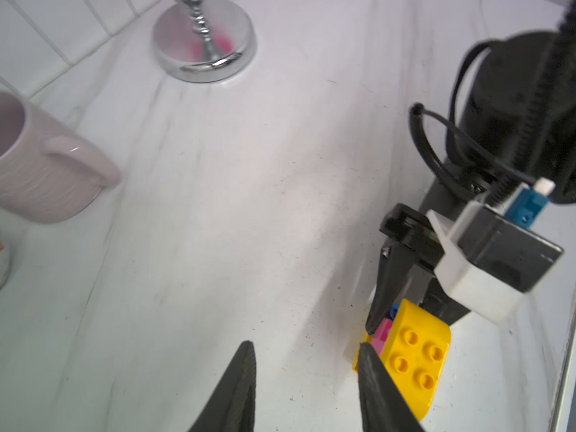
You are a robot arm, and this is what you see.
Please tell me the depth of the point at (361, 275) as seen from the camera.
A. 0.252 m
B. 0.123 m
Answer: A
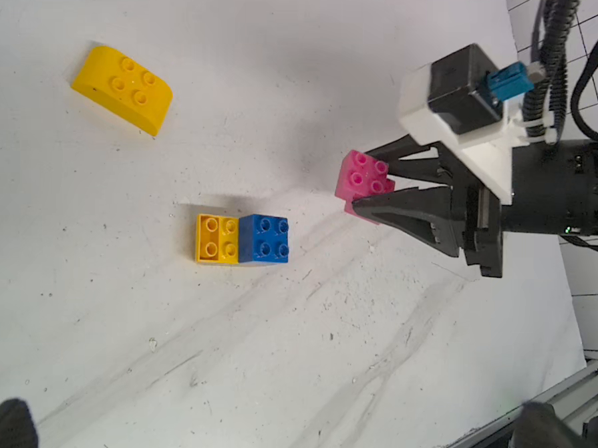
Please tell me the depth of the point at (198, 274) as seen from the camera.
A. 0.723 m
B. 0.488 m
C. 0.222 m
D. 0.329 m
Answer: D
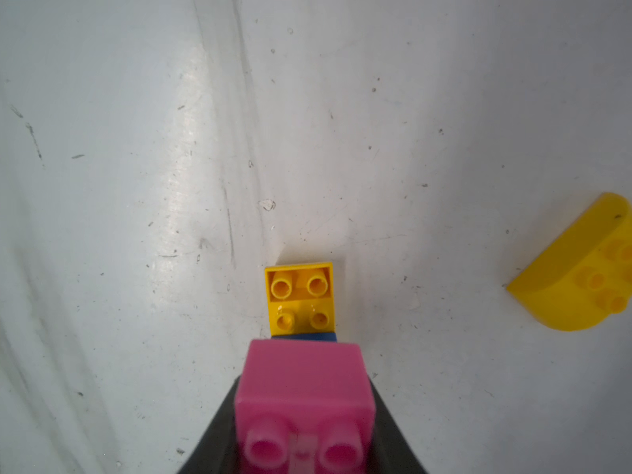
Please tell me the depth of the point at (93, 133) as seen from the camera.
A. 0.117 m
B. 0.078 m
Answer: A
